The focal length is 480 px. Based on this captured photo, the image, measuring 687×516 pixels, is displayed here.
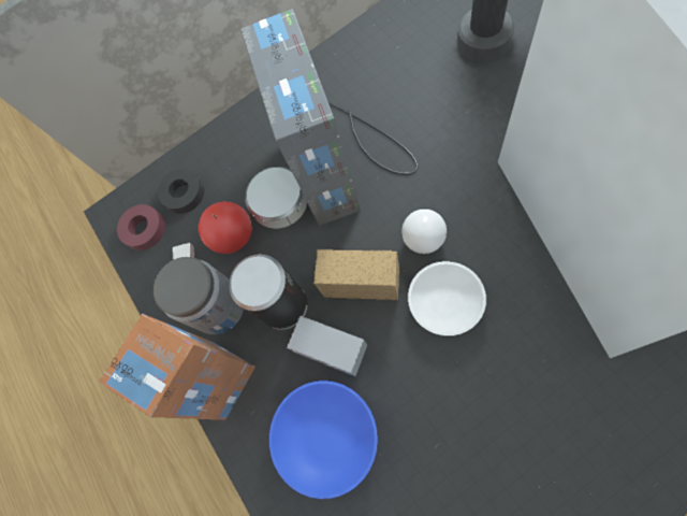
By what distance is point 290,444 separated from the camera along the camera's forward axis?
1.918 ft

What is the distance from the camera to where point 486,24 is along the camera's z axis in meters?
0.681

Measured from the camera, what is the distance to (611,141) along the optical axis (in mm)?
406

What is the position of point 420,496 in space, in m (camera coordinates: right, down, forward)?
(0.087, 0.272, 0.555)

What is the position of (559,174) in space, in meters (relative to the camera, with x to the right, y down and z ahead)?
(0.228, -0.088, 0.515)

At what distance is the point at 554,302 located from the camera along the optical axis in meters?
0.603

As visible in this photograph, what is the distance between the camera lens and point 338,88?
0.758 meters

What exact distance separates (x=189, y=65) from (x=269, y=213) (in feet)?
1.636

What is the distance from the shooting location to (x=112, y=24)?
0.818 meters

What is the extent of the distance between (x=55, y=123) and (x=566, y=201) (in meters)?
0.881

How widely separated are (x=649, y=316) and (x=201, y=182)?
59.7 cm

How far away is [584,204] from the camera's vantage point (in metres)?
0.490

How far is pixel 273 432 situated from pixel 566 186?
429mm

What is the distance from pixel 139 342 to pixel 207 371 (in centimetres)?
8.0

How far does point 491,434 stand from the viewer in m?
0.565

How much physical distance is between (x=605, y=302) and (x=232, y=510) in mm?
1238

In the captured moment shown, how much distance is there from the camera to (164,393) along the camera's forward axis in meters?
0.450

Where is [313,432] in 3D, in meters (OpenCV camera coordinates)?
(-0.037, 0.214, 0.591)
